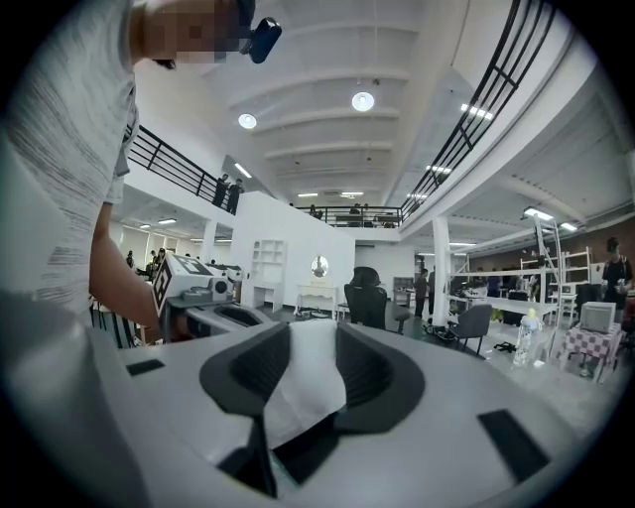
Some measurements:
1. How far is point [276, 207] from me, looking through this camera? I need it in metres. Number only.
4.723
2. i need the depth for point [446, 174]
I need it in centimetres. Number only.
254.7
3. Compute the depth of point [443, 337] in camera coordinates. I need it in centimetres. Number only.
178.0
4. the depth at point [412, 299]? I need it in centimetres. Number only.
511.8
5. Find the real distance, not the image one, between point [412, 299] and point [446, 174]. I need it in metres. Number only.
4.572
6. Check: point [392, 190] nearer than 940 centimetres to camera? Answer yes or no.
Yes.
